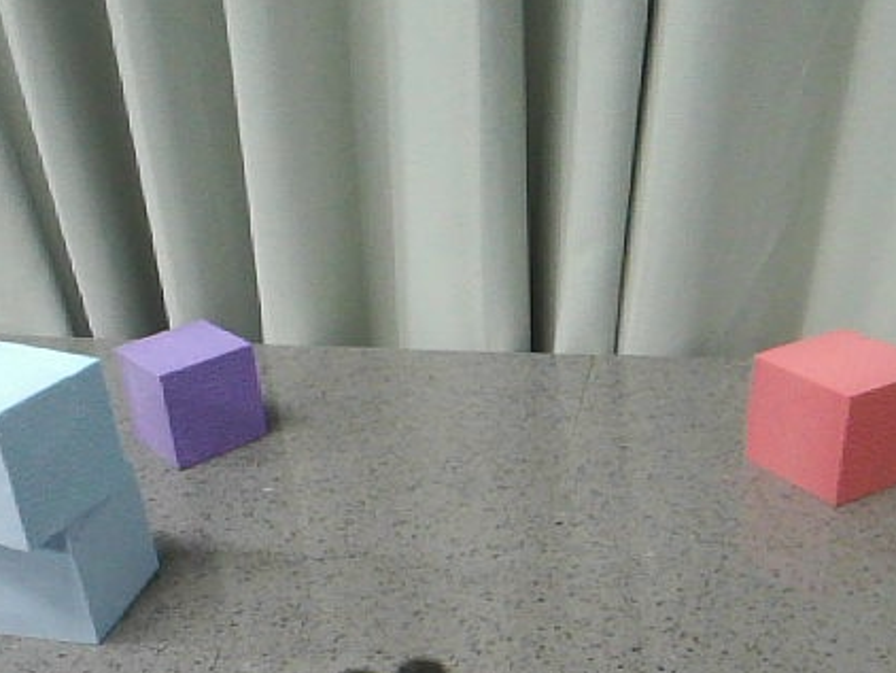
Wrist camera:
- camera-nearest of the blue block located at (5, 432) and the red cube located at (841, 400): the blue block
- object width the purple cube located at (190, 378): 7.6 cm
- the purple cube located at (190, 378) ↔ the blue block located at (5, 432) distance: 18.9 cm
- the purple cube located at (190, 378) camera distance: 58.1 cm
